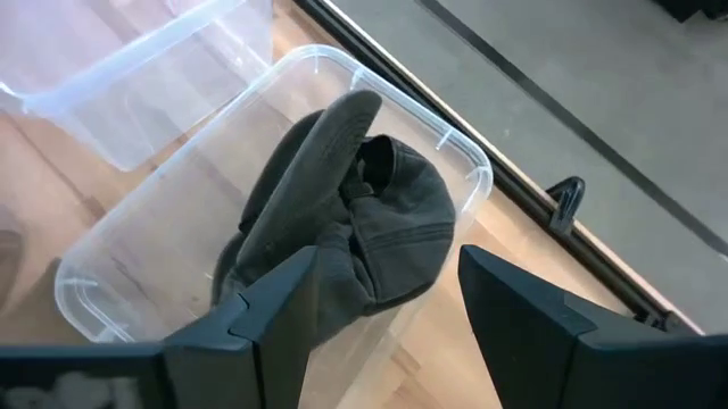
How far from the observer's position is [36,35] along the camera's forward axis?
0.433m

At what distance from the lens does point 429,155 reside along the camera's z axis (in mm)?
307

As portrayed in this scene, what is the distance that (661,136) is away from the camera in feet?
5.749

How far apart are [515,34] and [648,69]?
2.410 feet

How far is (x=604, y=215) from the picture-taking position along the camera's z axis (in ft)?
5.050

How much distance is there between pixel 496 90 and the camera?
170.1 cm

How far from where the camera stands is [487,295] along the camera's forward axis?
0.288ft

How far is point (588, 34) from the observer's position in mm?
1934

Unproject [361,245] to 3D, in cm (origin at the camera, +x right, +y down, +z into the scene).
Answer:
(-0.1, 2.6, 23.7)

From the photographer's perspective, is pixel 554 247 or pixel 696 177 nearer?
pixel 554 247

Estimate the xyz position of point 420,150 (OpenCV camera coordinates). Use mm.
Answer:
(48, -46, 311)

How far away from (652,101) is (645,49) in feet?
1.144

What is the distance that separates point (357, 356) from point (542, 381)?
314mm

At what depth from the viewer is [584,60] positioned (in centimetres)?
186.1

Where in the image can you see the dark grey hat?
(346, 216)

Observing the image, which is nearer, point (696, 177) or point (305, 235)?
point (305, 235)

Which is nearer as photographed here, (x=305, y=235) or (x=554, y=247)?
(x=305, y=235)

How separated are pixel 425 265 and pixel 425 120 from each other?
0.125 meters
